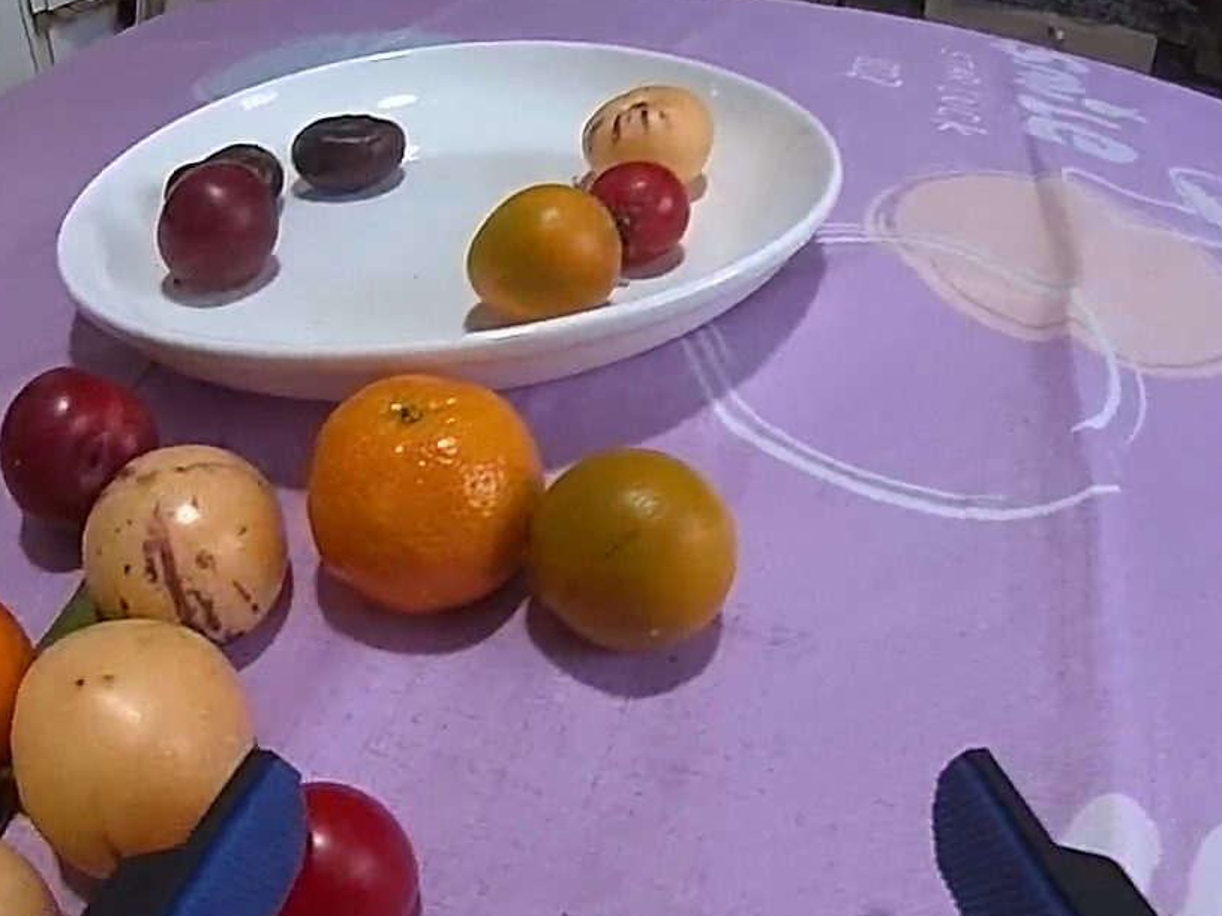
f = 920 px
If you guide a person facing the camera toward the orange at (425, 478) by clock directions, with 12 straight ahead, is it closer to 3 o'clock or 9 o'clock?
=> 3 o'clock
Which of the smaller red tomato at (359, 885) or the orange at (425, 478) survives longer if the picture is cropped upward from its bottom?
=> the orange
